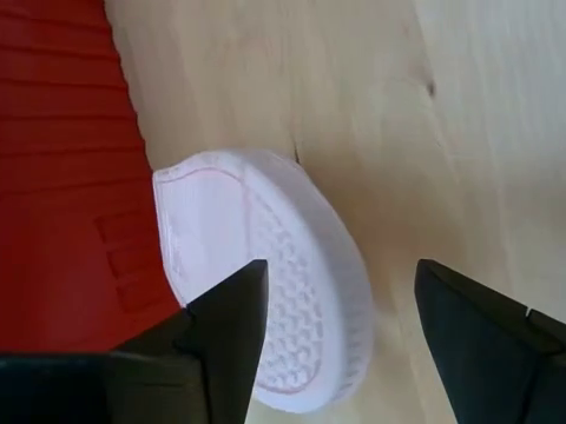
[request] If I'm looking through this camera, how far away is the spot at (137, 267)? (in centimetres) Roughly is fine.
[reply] It's 35 centimetres away.
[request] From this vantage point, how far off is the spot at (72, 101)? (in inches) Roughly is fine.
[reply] About 14 inches from the camera.
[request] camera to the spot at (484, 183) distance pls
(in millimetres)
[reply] The spot at (484, 183) sits about 138 millimetres away.
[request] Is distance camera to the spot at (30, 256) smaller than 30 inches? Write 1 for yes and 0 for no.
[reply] 1
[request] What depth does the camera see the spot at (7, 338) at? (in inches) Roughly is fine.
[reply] Approximately 11 inches.
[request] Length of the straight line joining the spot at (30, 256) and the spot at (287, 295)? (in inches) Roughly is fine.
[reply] Straight line: 10 inches.
